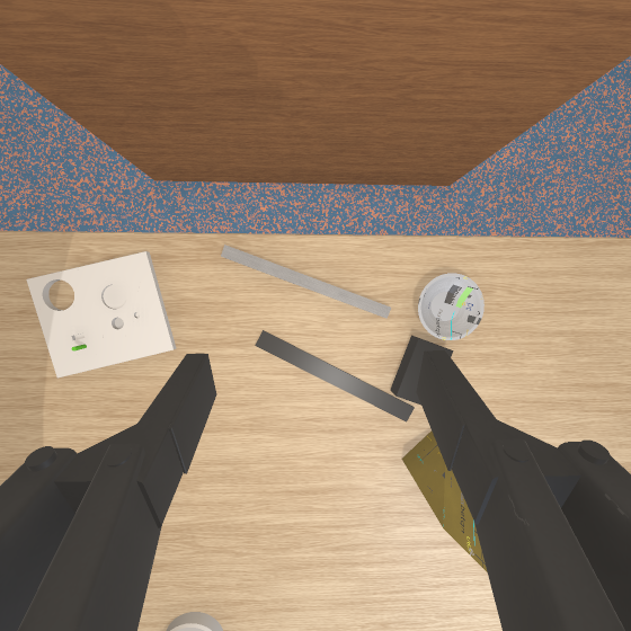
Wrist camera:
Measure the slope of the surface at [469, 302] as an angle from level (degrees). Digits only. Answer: 39
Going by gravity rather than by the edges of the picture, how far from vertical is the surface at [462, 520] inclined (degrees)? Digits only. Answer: 34
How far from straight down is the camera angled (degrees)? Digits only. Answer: 5
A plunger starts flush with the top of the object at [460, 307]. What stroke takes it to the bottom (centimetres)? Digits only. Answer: 1.8
